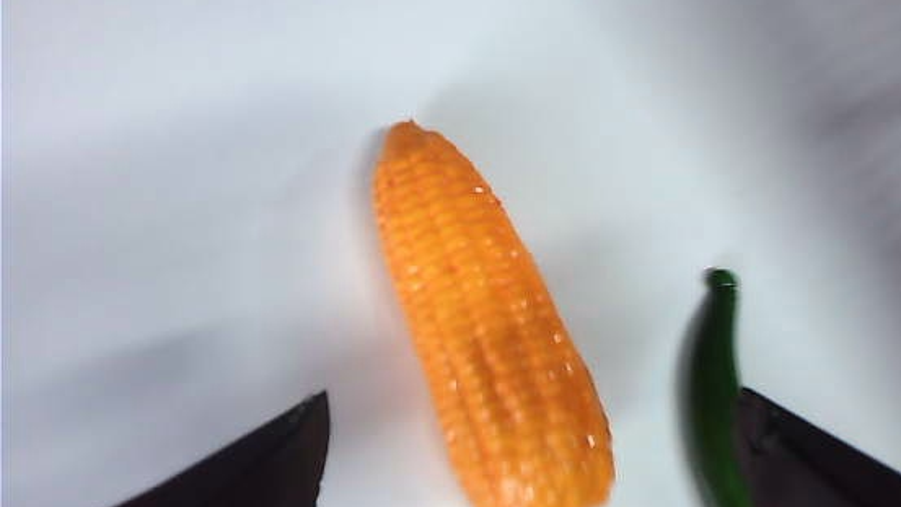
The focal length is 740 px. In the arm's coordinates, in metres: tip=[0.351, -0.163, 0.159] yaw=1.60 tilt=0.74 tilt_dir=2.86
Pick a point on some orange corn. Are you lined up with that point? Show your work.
Orange corn: at (523, 421)
Spot straight below the gripper: (456, 455)
Offset right in the picture: about 0.014 m
Offset up in the picture: about 0.008 m
Picture right, in the arm's axes = (cos(yaw), sin(yaw)) = (cos(1.60), sin(1.60)) = (-0.029, 1.000)
Picture up, in the arm's axes = (-sin(yaw), cos(yaw)) = (-1.000, -0.029)
Move = offset right * picture right + offset up * picture up = 0.014 * (-0.029, 1.000) + 0.008 * (-1.000, -0.029) = (-0.008, 0.014) m
Goal = tip + move = (0.351, -0.163) + (-0.008, 0.014) = (0.343, -0.149) m
Distance to move = sqrt((-0.008)^2 + 0.014^2) = 0.016 m
Lined up (within 0.02 m)? 0.016 < 0.02, so yes
